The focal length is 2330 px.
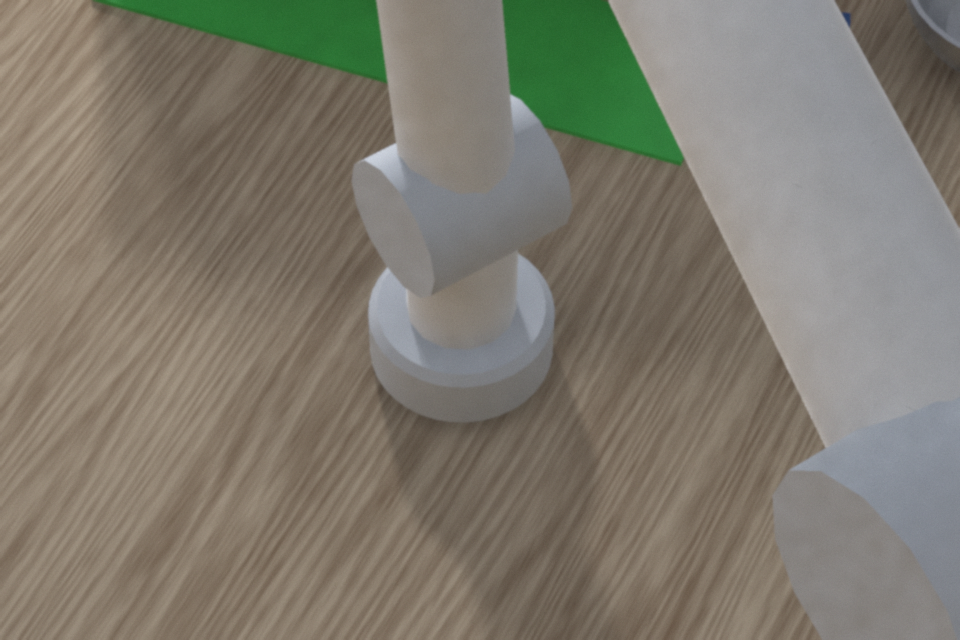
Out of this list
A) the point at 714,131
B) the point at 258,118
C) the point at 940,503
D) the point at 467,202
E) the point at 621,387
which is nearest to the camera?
the point at 940,503

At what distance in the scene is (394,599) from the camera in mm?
973

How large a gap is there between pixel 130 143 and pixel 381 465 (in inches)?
8.75

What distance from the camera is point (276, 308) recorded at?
1.062m

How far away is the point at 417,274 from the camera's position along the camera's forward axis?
3.104ft

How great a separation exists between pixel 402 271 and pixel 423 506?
0.108m

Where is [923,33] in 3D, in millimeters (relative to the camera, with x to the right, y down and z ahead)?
(214, -138, 1121)

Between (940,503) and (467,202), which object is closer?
(940,503)

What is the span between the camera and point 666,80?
54.6 cm

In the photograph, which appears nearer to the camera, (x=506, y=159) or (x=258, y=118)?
(x=506, y=159)

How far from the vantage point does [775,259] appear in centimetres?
51.3

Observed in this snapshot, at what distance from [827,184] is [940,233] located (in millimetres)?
27

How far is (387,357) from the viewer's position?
39.69 inches

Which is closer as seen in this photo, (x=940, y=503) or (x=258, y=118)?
(x=940, y=503)

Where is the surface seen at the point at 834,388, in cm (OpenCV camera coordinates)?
(7.6, 1.5, 49.9)

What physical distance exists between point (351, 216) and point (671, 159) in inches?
6.13

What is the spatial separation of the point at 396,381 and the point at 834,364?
529 mm

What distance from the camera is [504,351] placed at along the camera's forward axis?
1006mm

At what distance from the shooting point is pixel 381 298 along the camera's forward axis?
1022 millimetres

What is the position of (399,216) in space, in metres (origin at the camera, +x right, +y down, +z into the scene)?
(-0.032, -0.041, 0.933)

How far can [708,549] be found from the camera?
0.988m

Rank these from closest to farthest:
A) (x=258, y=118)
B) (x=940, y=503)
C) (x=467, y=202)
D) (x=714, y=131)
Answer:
(x=940, y=503)
(x=714, y=131)
(x=467, y=202)
(x=258, y=118)

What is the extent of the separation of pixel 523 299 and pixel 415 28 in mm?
190
